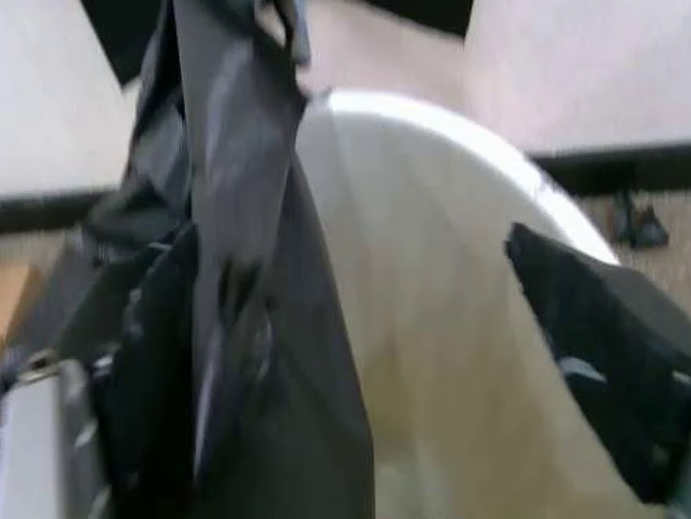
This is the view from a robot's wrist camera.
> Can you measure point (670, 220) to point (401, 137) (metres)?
That's roughly 0.395 metres.
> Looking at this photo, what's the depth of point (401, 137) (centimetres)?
Estimated at 24.3 centimetres.
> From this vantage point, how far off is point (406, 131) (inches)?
9.5 inches.
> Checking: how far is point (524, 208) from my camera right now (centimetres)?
21.7 centimetres or so.
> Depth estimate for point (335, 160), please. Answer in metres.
About 0.258 metres.
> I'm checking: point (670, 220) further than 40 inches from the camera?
no
